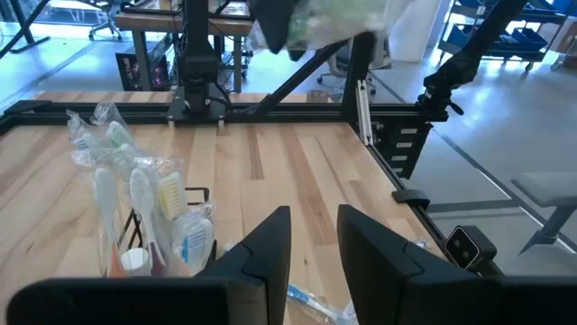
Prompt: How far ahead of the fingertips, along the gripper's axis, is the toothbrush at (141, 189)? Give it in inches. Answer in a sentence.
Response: The approach-axis offset between the TCP and the toothbrush at (141, 189) is 3.2 in.

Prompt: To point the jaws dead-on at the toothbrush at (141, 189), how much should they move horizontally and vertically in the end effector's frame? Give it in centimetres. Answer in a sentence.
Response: Aligning the claw with the toothbrush at (141, 189) in gripper coordinates takes 11.1 cm to the left and 2.6 cm down.

